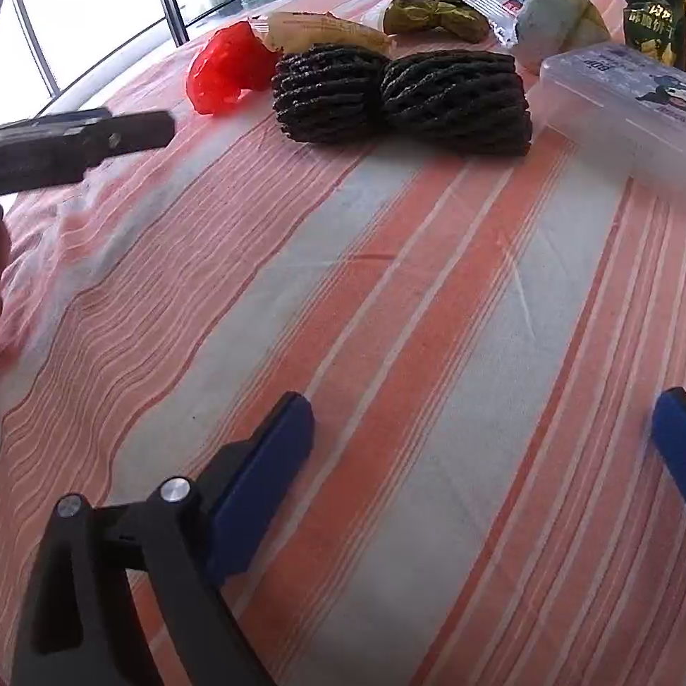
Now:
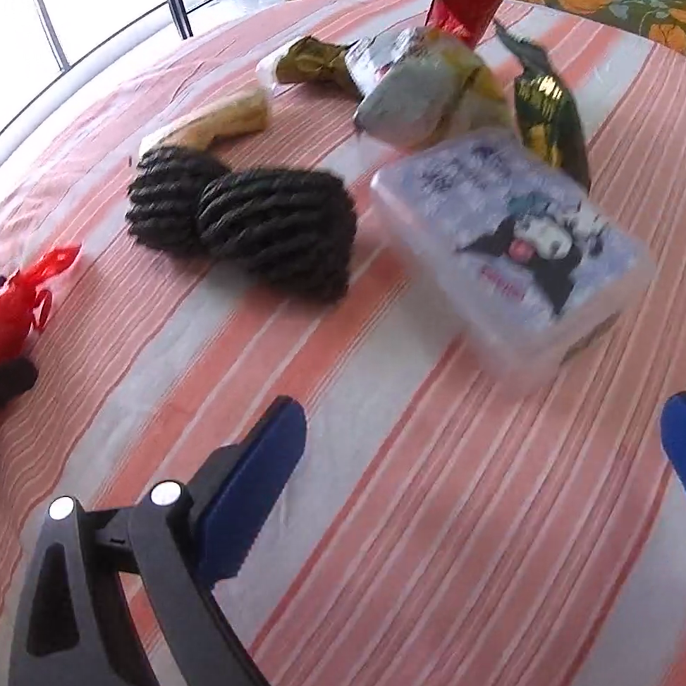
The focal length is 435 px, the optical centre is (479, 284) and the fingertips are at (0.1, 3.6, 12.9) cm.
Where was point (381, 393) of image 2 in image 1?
[588, 215]
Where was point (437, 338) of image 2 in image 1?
[616, 177]
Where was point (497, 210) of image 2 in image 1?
[649, 82]
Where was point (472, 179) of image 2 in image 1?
[621, 66]
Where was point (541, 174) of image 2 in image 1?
[665, 67]
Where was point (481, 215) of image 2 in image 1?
[640, 83]
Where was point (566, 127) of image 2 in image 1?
[677, 36]
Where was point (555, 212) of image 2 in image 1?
out of view
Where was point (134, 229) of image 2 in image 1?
[285, 116]
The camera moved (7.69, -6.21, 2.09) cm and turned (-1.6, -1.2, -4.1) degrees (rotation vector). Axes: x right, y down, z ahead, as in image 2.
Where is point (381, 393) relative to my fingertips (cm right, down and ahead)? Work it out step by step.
Same point in image 1: (588, 215)
Lens distortion: small
Corrected for the turn = (588, 215) rotated by (1.6, 1.2, 4.1) degrees = (603, 210)
Disparity in x = 603 - 381 = 222 px
Pixels from centre = 603 - 479 = 124 px
Depth = (focal length * move right - pixels from centre * move ahead) / disparity = (435 * 7.69 - 124 * 2.09) / 222 = (3345.15 - 259.16) / 222 = 3085.99 / 222 = 13.9 cm
Right of the camera = (x - centre x) * depth / focal length = (381 - 479) * 13.9 / 435 = -3.1 cm
Down from the camera = (y - centre y) * depth / focal length = (393 - 284) * 13.9 / 435 = 3.5 cm
From the fingertips = (right, down, depth) - fingertips = (-3.1, 3.5, 13.9) - (0.1, 3.6, 12.9) = (-3.2, -0.1, 1.0) cm
Between the fingers? maybe
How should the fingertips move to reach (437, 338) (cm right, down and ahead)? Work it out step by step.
Same point in image 1: (616, 177)
Lens distortion: small
Corrected for the turn = (616, 177) rotated by (1.6, 1.2, 4.1) degrees = (635, 174)
Disparity in x = 635 - 437 = 198 px
Pixels from centre = 635 - 479 = 156 px
Depth = (focal length * move right - pixels from centre * move ahead) / disparity = (435 * 7.69 - 156 * 2.09) / 198 = (3345.15 - 326.04) / 198 = 3019.11 / 198 = 15.2 cm
Right of the camera = (x - centre x) * depth / focal length = (437 - 479) * 15.2 / 435 = -1.5 cm
Down from the camera = (y - centre y) * depth / focal length = (338 - 284) * 15.2 / 435 = 1.9 cm
From the fingertips = (right, down, depth) - fingertips = (-1.5, 1.9, 15.2) - (0.1, 3.6, 12.9) = (-1.6, -1.7, 2.3) cm
Between the fingers? no
